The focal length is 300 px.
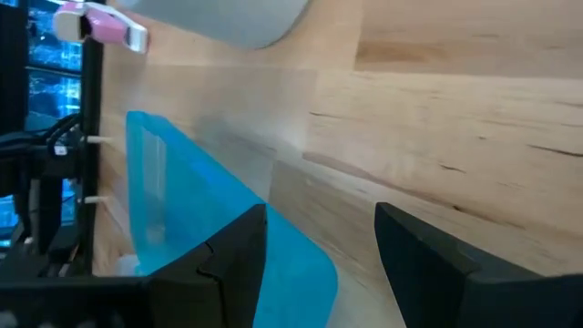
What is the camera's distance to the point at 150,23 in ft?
1.109

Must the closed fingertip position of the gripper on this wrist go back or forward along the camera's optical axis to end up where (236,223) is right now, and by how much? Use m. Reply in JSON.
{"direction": "back", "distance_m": 0.024}

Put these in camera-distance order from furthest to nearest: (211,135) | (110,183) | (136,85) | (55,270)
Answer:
(110,183)
(136,85)
(55,270)
(211,135)

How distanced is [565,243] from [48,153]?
0.625 m

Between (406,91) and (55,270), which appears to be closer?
(406,91)

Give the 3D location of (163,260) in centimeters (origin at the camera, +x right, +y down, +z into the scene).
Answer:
(-12.4, 8.7, 27.1)

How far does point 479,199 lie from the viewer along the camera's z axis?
0.337 ft

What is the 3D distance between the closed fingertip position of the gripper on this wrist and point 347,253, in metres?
0.043

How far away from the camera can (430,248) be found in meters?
0.070

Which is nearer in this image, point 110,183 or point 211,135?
point 211,135

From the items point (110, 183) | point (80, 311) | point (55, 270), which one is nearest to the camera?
point (80, 311)

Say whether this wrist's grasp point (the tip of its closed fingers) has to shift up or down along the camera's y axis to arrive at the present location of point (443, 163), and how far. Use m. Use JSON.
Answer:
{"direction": "up", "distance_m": 0.019}

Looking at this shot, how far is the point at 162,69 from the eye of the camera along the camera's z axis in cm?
31.4

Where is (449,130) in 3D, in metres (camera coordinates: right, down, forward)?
(0.057, -0.013, 0.110)

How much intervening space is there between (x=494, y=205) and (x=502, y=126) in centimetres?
2.7

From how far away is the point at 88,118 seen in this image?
1.688 feet

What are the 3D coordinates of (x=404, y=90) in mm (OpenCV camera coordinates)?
(44, -31, 122)

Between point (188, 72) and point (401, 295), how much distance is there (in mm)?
256

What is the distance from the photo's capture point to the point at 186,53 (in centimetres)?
27.2

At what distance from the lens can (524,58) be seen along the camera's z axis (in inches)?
3.69

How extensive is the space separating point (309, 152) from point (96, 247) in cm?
56.0

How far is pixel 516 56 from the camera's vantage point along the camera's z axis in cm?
9.5

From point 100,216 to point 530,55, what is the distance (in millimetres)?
614

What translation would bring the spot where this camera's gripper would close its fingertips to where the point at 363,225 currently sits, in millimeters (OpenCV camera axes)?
(20, 9, 28)

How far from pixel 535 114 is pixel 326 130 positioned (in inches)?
3.33

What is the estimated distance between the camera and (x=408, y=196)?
0.397 feet
